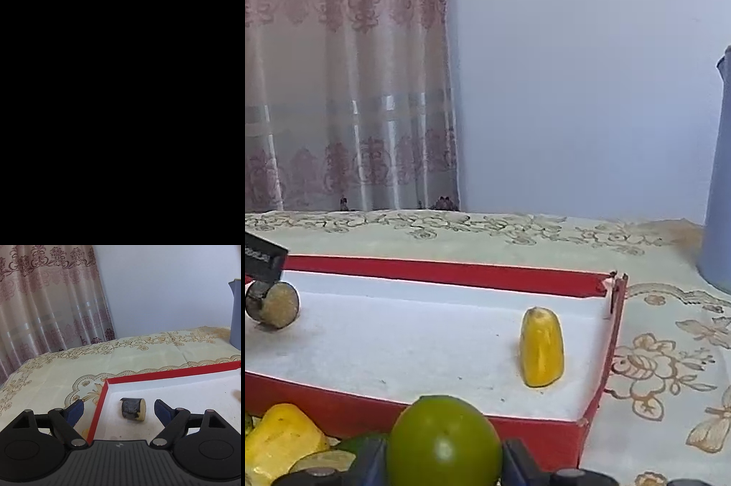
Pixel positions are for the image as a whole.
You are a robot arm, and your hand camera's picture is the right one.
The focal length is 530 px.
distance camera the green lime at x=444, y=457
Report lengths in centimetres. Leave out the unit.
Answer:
12.1
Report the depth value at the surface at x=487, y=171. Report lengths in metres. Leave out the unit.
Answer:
1.473
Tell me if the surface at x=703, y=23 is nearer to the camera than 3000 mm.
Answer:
yes
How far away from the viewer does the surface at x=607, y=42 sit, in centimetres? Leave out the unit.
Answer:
116.5
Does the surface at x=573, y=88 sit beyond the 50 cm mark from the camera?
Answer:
yes
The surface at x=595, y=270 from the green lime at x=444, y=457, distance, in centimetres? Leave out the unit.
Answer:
41.6
